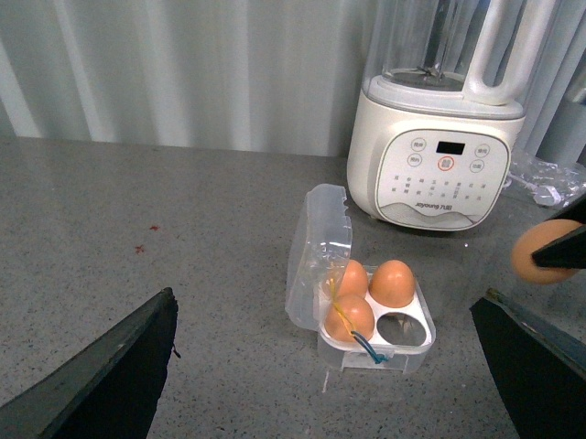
the box seen at <404, 337> sideways correction (inches; count right as positive) ... 3.4
the orange-brown egg seen at <391, 290> sideways correction (inches; use signs: + is right) ... 3.1
Vertical direction from the tool axis to the box seen at <404, 337> in wrist view ... down
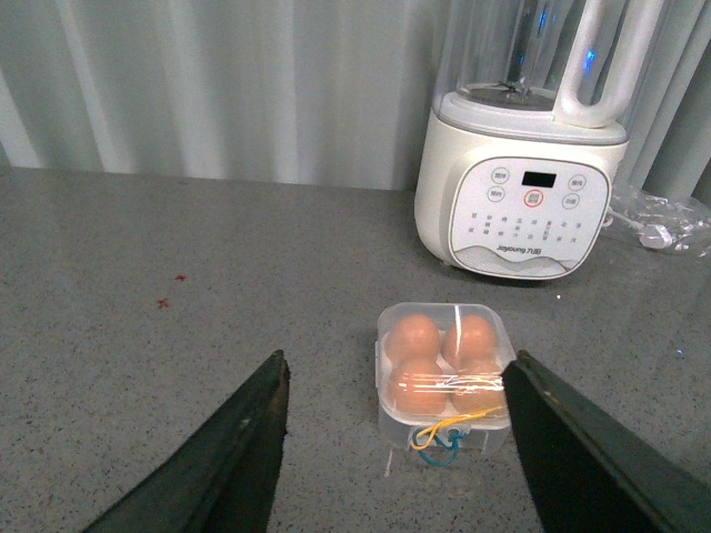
the orange-brown egg seen at <413, 338> sideways correction (inches; positive means right) ... 1.4
the box seen at <442, 354> sideways correction (inches; use signs: + is right) ... 2.3
